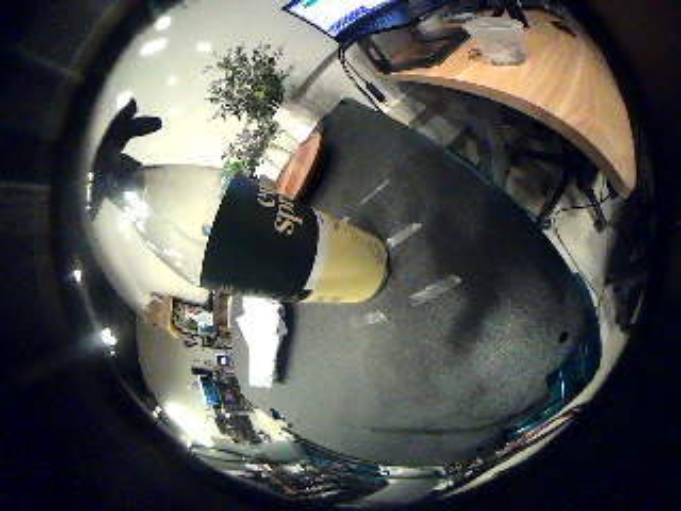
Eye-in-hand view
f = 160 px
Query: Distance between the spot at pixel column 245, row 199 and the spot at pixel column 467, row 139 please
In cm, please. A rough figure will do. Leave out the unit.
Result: 104
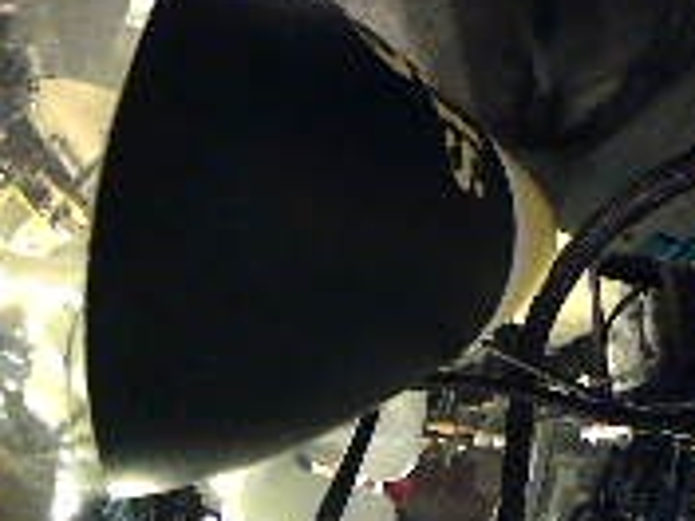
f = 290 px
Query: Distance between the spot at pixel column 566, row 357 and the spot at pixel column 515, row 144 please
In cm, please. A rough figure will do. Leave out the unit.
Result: 324
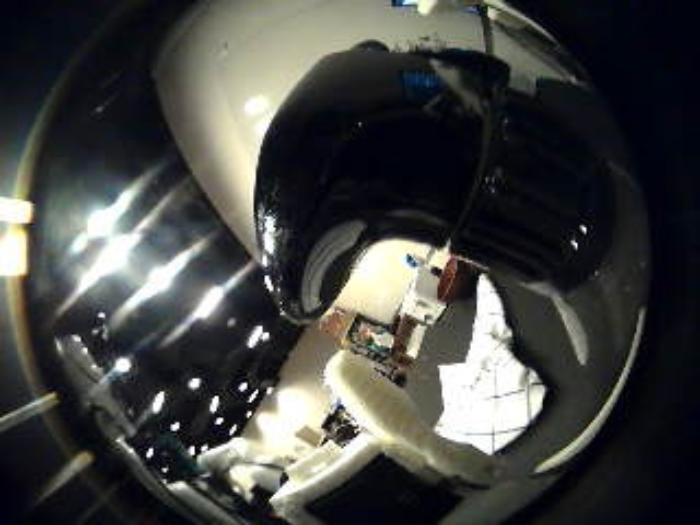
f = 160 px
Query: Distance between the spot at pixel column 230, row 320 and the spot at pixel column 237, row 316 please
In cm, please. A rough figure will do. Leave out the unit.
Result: 20
